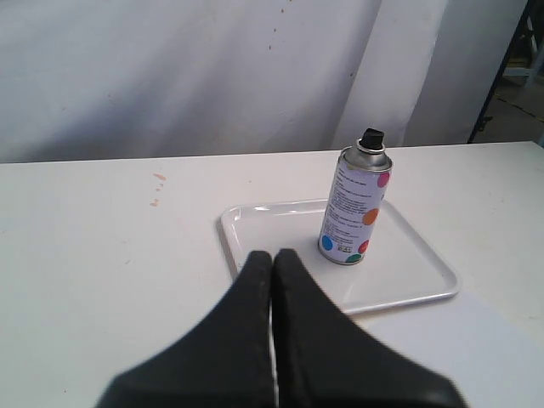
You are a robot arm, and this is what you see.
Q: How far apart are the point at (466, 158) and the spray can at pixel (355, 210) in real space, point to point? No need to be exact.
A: around 49 centimeters
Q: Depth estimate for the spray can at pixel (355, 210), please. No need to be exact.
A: around 49 centimeters
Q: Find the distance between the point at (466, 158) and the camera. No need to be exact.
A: around 87 centimeters
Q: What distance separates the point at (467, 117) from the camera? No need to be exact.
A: around 104 centimeters
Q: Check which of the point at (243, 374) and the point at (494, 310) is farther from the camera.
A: the point at (494, 310)
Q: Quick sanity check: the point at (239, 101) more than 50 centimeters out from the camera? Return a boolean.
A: true
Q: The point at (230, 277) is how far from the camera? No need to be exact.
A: around 50 centimeters
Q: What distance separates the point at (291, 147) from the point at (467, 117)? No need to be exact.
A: around 45 centimeters
